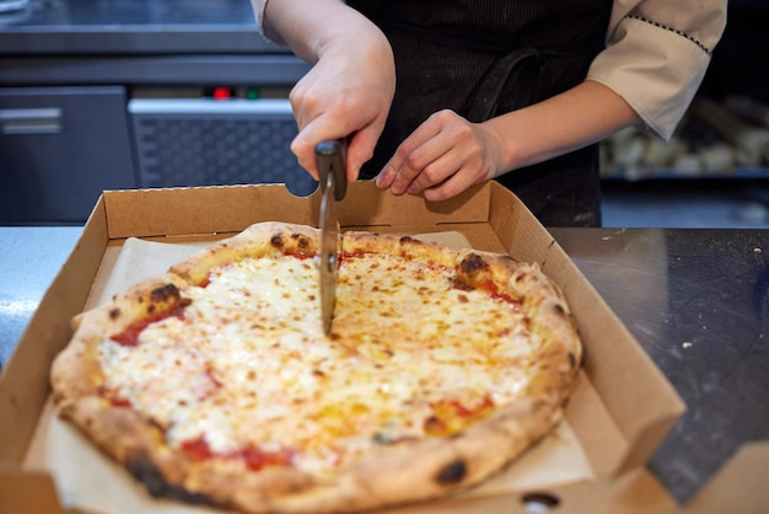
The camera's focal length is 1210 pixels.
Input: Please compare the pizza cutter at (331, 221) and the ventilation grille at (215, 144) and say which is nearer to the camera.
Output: The pizza cutter.
